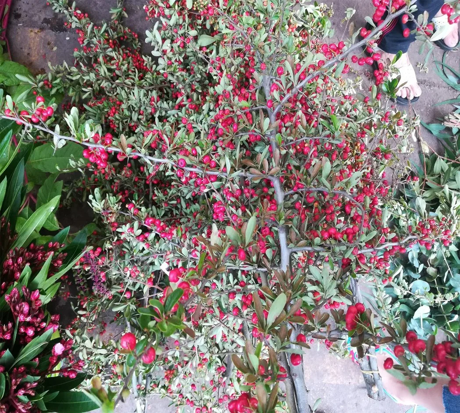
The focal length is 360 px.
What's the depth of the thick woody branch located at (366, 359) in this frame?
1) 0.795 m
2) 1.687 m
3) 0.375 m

1

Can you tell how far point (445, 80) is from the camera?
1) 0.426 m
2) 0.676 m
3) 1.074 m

3

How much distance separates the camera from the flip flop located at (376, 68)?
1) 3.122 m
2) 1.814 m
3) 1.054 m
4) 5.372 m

3

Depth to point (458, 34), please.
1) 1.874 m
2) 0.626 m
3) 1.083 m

3

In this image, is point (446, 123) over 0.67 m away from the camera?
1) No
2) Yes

2

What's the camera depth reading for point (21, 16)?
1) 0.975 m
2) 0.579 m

1

